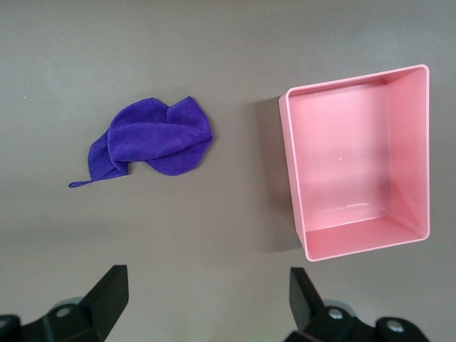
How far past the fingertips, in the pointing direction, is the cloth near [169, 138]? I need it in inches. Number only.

14.5

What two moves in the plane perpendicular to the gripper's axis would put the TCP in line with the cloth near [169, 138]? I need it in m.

left 0.099, up 0.081

